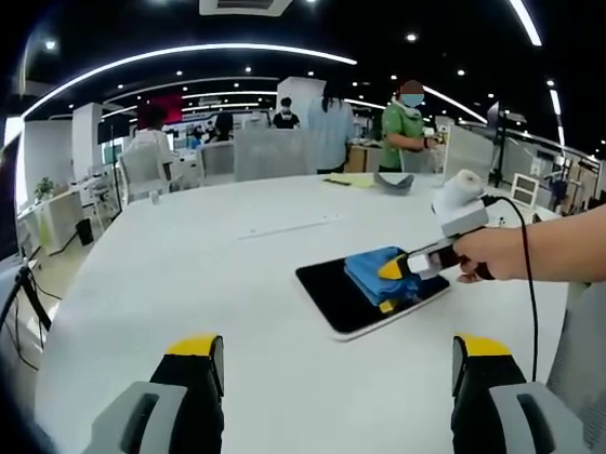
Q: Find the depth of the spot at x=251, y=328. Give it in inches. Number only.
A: 10.6
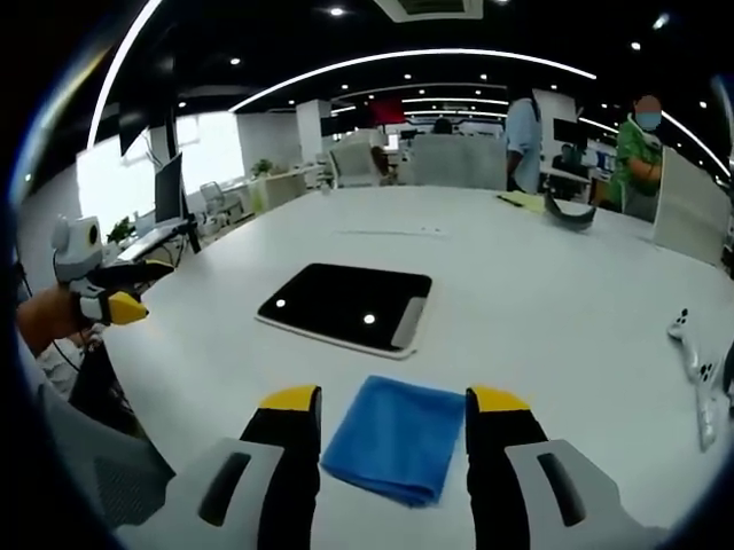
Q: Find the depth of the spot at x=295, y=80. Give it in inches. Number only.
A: 128.6
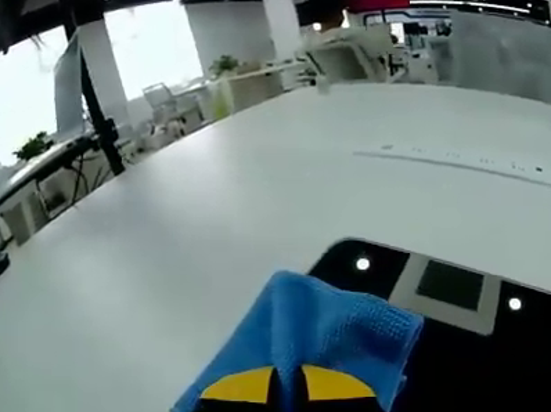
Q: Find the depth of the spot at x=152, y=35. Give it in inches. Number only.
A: 160.6
